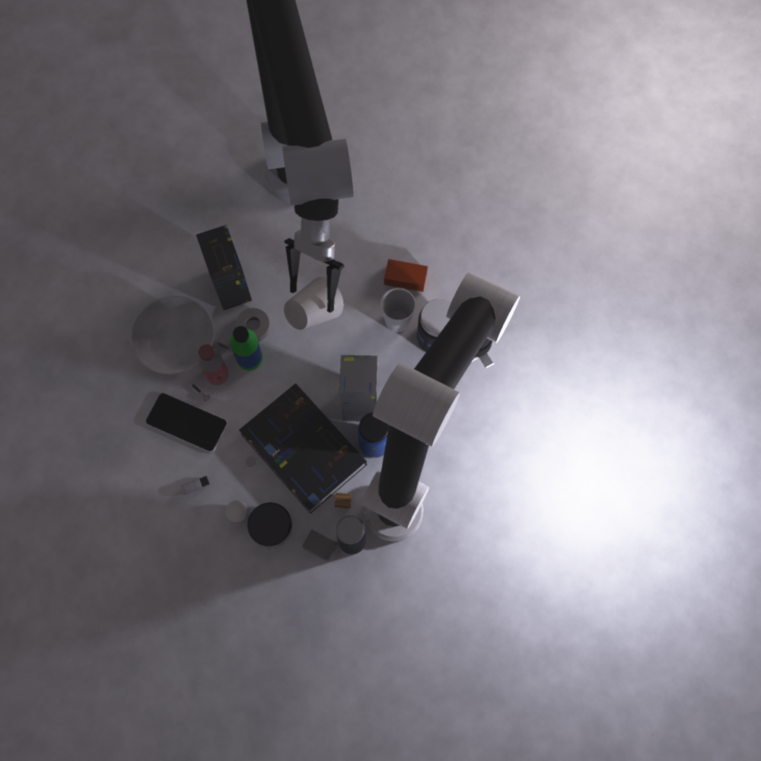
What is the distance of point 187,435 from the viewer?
1.944 m

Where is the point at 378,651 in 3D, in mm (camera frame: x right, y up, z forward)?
(-4, -506, 1821)

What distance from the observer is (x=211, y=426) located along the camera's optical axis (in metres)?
1.950

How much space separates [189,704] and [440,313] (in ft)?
2.869

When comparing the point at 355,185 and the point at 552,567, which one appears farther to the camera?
the point at 355,185

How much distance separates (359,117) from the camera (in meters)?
2.188

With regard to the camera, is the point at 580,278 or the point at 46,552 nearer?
the point at 46,552

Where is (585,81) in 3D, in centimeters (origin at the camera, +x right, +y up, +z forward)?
(46.8, 68.1, 222.0)

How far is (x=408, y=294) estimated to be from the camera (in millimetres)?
1965

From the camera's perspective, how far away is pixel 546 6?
2.285 meters

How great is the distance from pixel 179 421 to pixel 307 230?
0.544m

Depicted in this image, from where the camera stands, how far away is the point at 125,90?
220.8cm

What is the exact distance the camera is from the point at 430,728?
177.8cm

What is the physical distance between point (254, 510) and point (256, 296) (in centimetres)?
46.3

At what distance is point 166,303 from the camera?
200.3 centimetres

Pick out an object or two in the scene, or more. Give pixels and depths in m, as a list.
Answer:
- book (303, 447): 1.910 m
- jar (372, 436): 1.825 m

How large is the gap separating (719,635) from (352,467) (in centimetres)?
76.2

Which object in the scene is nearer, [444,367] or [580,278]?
[444,367]
